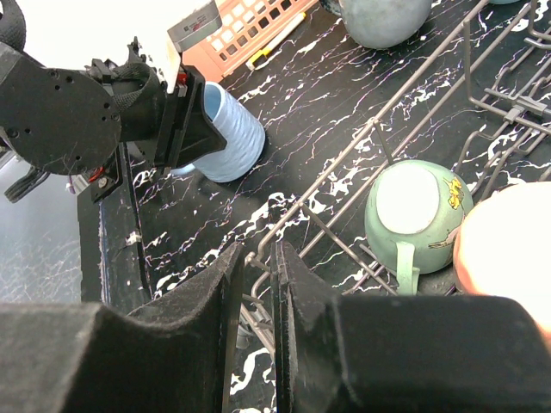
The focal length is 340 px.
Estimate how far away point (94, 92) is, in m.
0.184
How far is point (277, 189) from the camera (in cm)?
39.9
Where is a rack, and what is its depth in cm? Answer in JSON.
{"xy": [523, 103], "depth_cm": 28.7}
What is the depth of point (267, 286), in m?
0.354
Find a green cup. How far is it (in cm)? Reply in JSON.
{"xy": [419, 202], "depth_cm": 23.1}
